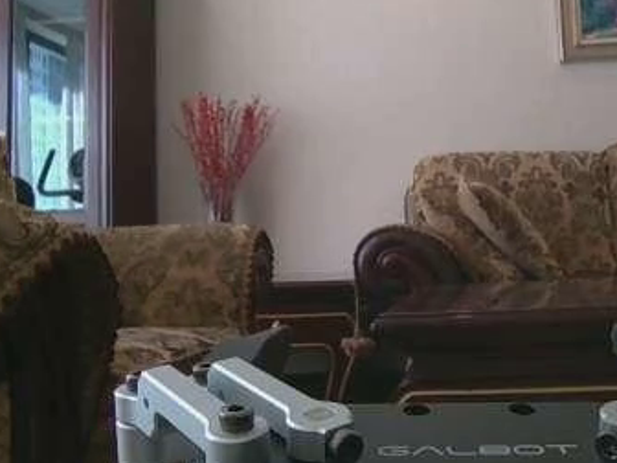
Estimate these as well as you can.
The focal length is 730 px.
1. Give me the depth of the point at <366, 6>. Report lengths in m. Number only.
2.97
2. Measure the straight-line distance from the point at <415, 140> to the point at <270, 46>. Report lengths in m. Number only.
0.74
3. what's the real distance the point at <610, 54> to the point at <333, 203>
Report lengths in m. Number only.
1.28
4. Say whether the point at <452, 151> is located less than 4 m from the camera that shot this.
yes
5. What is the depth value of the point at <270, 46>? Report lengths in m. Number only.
3.06
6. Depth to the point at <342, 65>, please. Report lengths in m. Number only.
2.99
